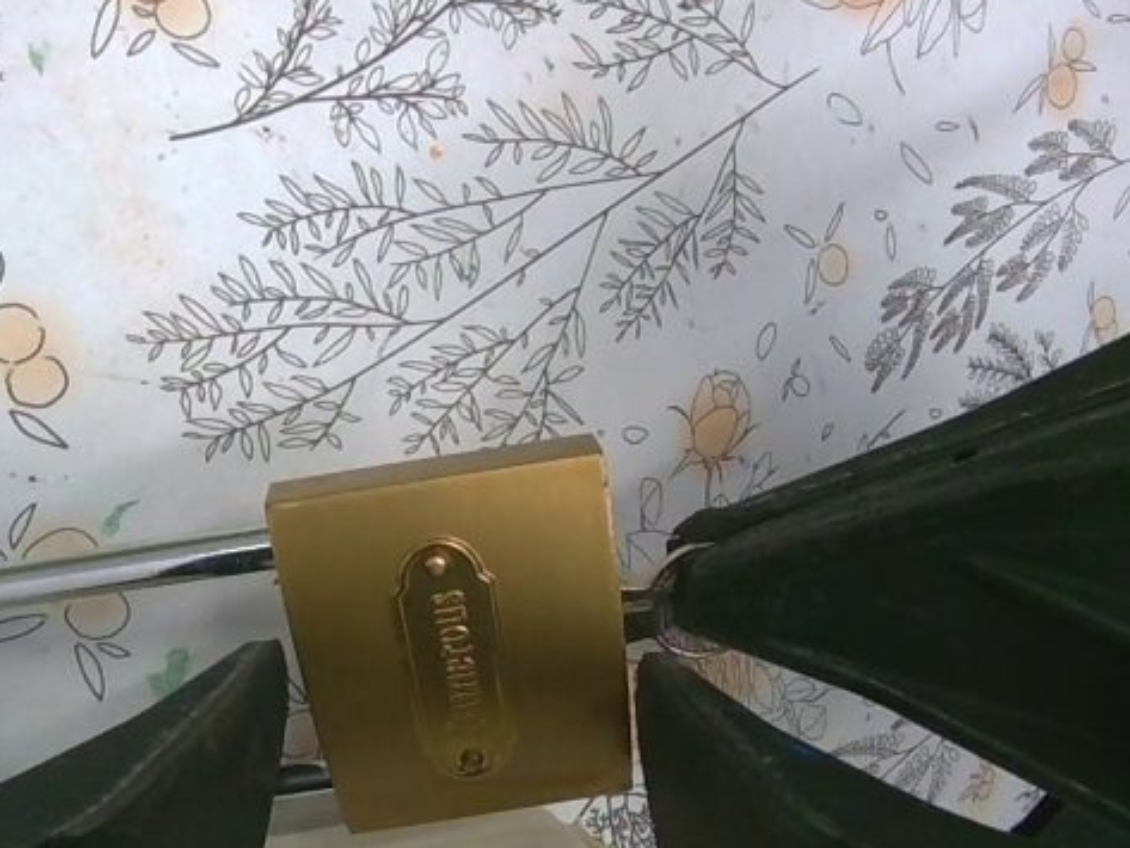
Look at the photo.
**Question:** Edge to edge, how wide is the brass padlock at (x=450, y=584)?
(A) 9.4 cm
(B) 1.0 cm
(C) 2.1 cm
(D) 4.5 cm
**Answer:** (D)

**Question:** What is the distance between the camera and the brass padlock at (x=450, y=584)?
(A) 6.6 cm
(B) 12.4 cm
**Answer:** (B)

